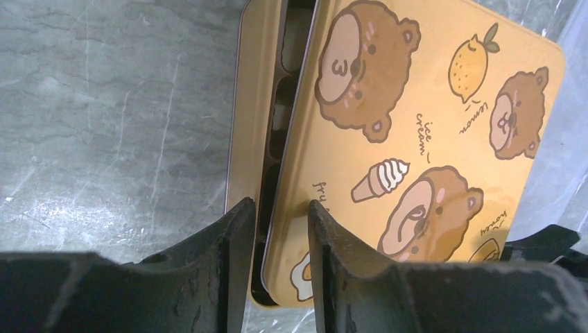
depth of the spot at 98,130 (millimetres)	164
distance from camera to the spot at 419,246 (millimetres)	190
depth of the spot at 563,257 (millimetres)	247
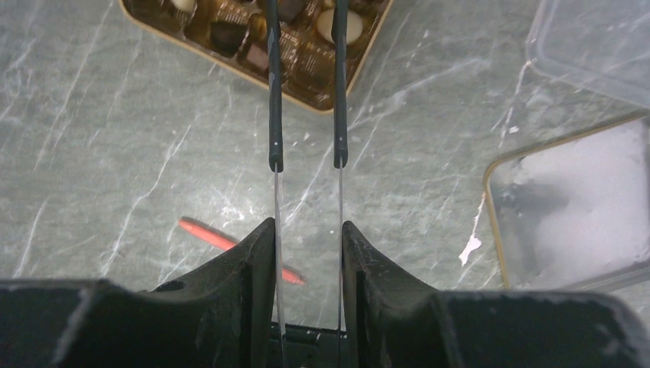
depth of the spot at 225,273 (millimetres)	84
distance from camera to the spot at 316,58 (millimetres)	293
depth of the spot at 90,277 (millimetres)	351
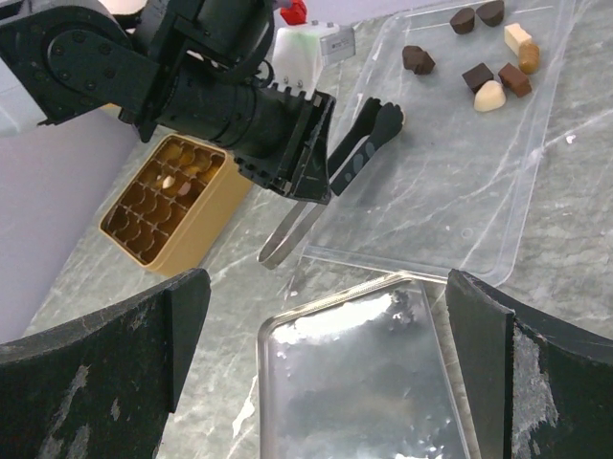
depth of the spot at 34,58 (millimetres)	248
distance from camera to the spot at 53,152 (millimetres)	754
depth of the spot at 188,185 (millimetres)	583
